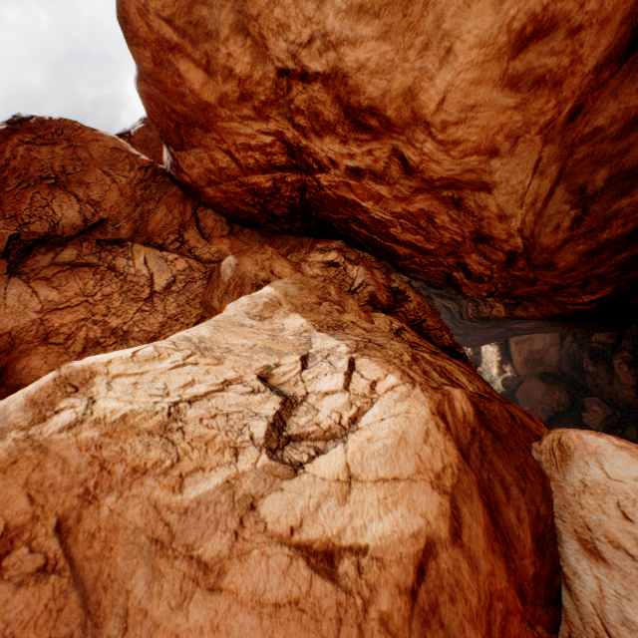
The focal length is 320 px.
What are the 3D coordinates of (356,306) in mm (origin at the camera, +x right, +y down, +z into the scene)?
(1469, -490, 12531)

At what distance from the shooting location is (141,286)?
14328mm

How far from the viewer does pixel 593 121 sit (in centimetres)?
923

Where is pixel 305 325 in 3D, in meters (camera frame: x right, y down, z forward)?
(-0.38, 0.18, 9.09)

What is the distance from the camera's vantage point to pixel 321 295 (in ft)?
39.2

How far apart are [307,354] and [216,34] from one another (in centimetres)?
1066

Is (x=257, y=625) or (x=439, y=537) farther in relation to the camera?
(x=439, y=537)

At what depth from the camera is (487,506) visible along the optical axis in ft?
17.6

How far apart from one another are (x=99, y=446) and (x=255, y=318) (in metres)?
5.76

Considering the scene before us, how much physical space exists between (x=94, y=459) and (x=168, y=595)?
2052 millimetres

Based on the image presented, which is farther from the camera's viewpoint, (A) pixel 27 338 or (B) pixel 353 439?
(A) pixel 27 338

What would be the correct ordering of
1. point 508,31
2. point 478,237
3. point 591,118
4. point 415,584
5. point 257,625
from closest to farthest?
point 257,625 < point 415,584 < point 508,31 < point 591,118 < point 478,237

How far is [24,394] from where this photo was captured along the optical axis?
4.91 metres

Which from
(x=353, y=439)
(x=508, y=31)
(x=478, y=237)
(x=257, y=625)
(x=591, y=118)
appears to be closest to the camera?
(x=257, y=625)

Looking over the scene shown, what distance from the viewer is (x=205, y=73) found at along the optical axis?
11164 mm

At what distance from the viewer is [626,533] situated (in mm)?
4703

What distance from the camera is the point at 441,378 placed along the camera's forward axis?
7.50m

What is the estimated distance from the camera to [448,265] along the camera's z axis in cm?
1484

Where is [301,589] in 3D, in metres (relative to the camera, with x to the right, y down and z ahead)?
(-0.23, 3.51, 4.13)

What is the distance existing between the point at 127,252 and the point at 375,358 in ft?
45.1

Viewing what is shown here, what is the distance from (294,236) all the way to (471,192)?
11064mm

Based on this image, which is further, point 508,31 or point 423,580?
point 508,31

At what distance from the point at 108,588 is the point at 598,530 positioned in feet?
23.2
